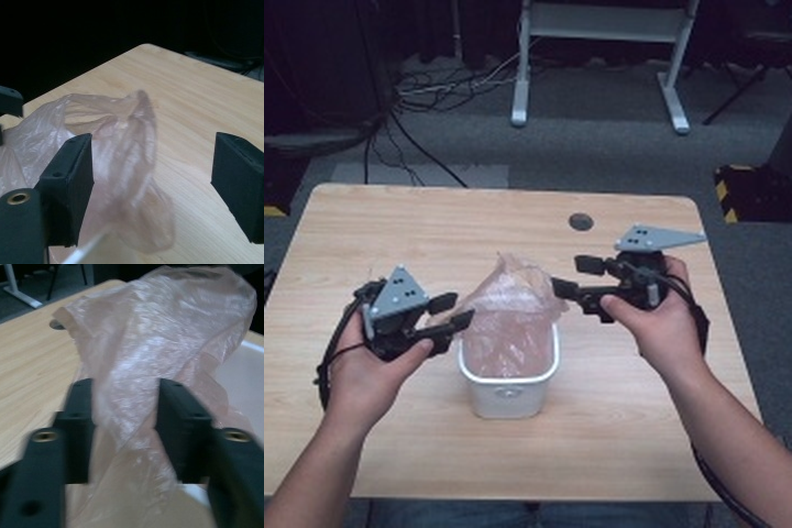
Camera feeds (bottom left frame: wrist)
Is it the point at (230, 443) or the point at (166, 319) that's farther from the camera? point at (166, 319)
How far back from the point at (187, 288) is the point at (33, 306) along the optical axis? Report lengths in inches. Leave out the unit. 62.1
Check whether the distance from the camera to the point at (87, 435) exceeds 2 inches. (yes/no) Yes.
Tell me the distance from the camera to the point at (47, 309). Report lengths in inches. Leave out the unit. 19.9
